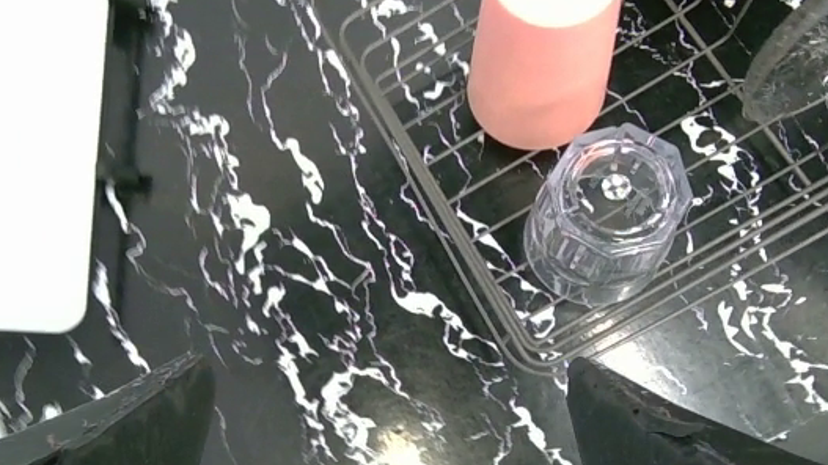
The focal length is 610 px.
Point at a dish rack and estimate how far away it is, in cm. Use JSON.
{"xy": [776, 186], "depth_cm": 38.7}
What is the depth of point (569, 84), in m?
0.314
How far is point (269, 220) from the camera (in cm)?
44.2
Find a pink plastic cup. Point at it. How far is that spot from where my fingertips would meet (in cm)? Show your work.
Where the fingertips would meet: pixel (391, 366), depth: about 14.9 cm
Pink plastic cup: pixel (542, 54), depth: about 28.5 cm
Forward = object depth - fingertip depth = 28.5 - 14.9 = 13.6 cm
Right of the fingertips: about 6.9 cm
Down from the fingertips: about -12.8 cm
Distance = sqrt(forward^2 + right^2 + down^2) = sqrt(13.6^2 + 6.9^2 + (-12.8)^2) = 19.9 cm
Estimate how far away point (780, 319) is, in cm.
37.5
